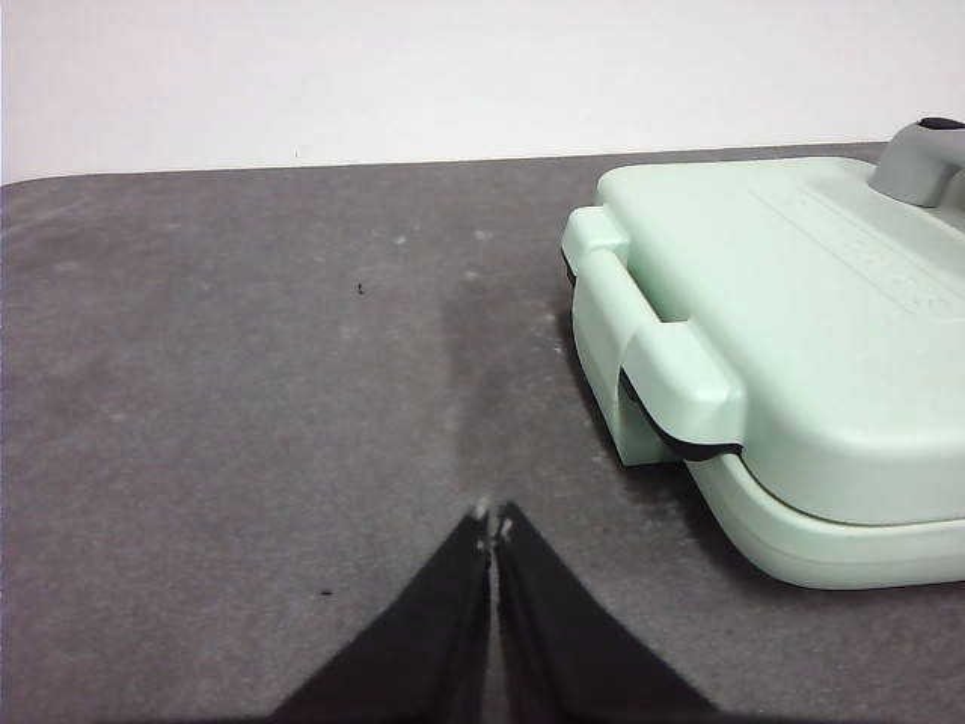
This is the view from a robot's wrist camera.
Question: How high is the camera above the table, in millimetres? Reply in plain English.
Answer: It's 206 mm up.

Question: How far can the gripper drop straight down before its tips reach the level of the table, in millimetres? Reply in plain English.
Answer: The drop is 114 mm.

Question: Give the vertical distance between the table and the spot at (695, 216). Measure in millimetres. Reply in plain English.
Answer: It's 86 mm up.

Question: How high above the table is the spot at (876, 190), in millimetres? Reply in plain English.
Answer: It's 87 mm up.

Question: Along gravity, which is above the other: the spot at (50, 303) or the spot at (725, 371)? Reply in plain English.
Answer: It's the spot at (725, 371).

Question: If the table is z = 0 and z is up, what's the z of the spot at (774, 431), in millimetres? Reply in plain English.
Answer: It's 74 mm up.

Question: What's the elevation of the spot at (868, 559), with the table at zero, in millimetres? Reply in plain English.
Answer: Its height is 40 mm.

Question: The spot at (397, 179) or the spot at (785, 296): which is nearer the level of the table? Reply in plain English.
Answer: The spot at (397, 179) is lower.

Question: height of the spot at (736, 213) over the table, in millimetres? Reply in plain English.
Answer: Its height is 87 mm.

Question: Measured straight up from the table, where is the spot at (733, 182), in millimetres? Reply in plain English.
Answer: It's 87 mm up.

